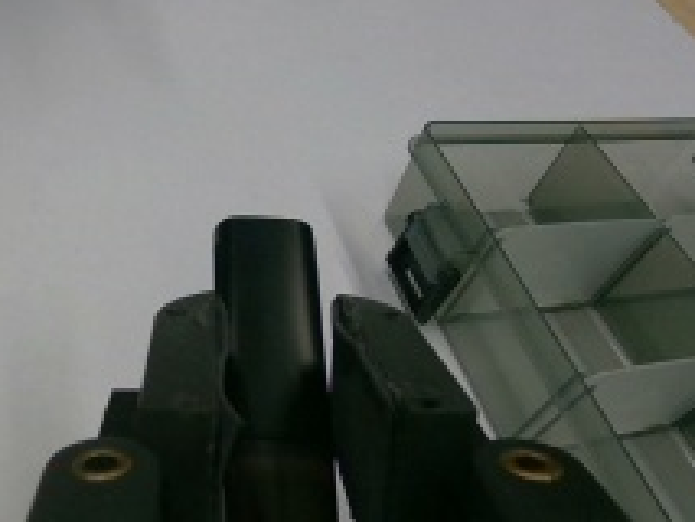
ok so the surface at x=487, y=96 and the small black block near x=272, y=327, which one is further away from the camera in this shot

The surface at x=487, y=96

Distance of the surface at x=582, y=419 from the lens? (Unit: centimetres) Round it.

18 cm

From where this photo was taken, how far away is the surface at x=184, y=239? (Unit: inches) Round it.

9 in

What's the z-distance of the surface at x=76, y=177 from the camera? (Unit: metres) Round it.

0.23 m

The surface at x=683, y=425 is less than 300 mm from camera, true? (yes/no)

Yes

